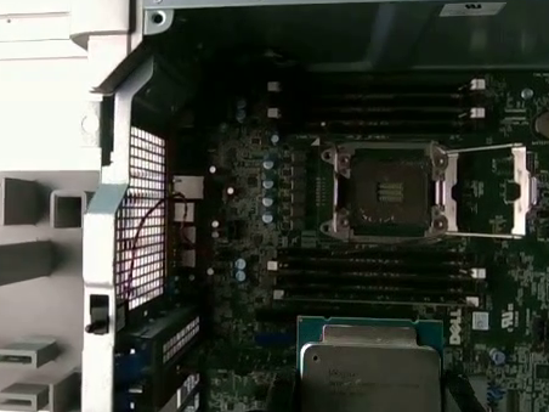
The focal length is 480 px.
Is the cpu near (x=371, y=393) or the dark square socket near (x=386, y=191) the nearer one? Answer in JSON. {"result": "cpu"}
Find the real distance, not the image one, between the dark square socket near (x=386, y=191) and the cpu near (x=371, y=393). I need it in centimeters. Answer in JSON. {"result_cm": 23.1}
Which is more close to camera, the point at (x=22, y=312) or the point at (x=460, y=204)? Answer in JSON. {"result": "point at (x=460, y=204)"}
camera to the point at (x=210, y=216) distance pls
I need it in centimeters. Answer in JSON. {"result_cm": 37.2}
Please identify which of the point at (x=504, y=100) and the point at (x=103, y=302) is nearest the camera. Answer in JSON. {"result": "point at (x=103, y=302)"}
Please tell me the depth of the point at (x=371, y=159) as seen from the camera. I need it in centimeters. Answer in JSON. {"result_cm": 36.4}
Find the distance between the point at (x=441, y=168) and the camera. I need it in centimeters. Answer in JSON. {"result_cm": 35.2}
